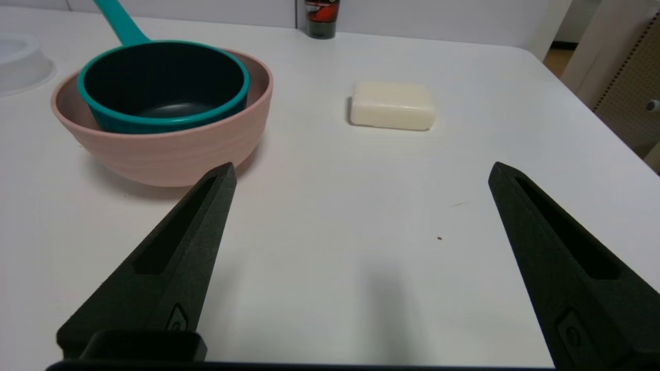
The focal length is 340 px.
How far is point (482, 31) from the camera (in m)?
0.555
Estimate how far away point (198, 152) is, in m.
0.219
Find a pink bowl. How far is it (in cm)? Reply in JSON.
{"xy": [166, 158], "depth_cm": 21.2}
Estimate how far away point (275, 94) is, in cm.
39.9
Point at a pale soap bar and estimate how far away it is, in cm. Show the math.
Pixel: (393, 104)
Endpoints: (352, 102), (435, 109)
Span in pixels = sqrt((435 - 352)**2 + (109 - 102)**2) = 83 px
Actual span ~ 8.4 cm
Depth = focal length * actual span / span in pixels = 340 * 8.4 / 83 = 34.4 cm
